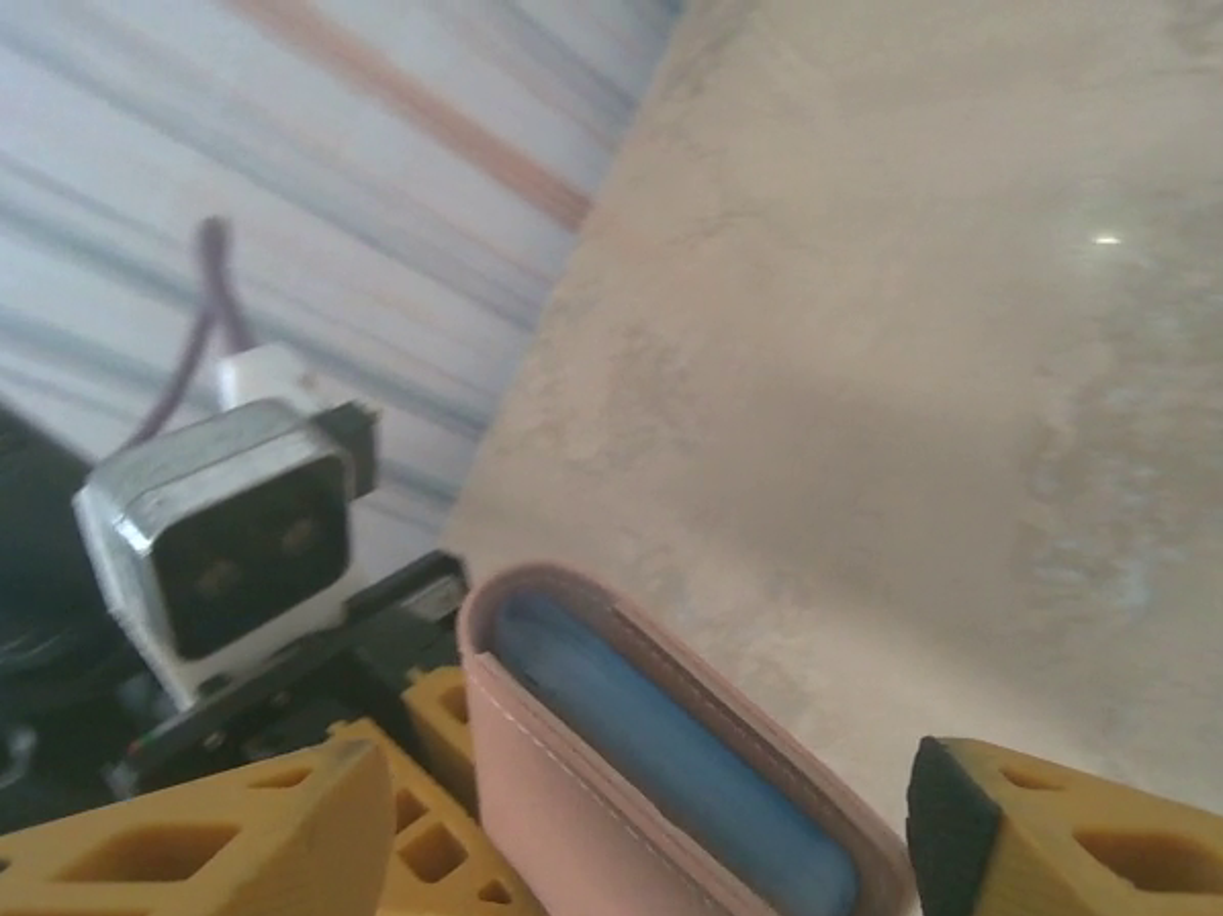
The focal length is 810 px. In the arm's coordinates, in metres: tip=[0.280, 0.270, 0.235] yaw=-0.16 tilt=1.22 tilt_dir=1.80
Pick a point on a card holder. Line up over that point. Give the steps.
Card holder: pixel (635, 890)
Spot straight below the gripper: (750, 798)
Offset right in the image ~ -0.021 m
Offset up in the image ~ -0.009 m
Image right, in the arm's axes = (cos(yaw), sin(yaw)) = (cos(-0.16), sin(-0.16)) = (0.987, -0.159)
Image up, in the arm's axes = (-sin(yaw), cos(yaw)) = (0.159, 0.987)
Move = offset right * image right + offset up * image up = -0.021 * (0.987, -0.159) + (-0.009) * (0.159, 0.987) = (-0.022, -0.006) m
Goal = tip + move = (0.280, 0.270) + (-0.022, -0.006) = (0.258, 0.264) m
Distance to move = sqrt((-0.022)**2 + (-0.006)**2) = 0.023 m
Lined up to begin with (within 0.02 m)? 0.023 >= 0.02, so no
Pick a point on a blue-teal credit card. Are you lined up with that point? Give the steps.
Blue-teal credit card: pixel (651, 741)
Spot straight below the gripper: (750, 798)
Offset right in the image ~ -0.010 m
Offset up in the image ~ 0.008 m
Image right, in the arm's axes = (cos(yaw), sin(yaw)) = (cos(-0.16), sin(-0.16)) = (0.987, -0.159)
Image up, in the arm's axes = (-sin(yaw), cos(yaw)) = (0.159, 0.987)
Move = offset right * image right + offset up * image up = -0.010 * (0.987, -0.159) + 0.008 * (0.159, 0.987) = (-0.009, 0.009) m
Goal = tip + move = (0.280, 0.270) + (-0.009, 0.009) = (0.271, 0.279) m
Distance to move = sqrt((-0.009)**2 + 0.009**2) = 0.013 m
Lined up (within 0.02 m)? 0.013 < 0.02, so yes
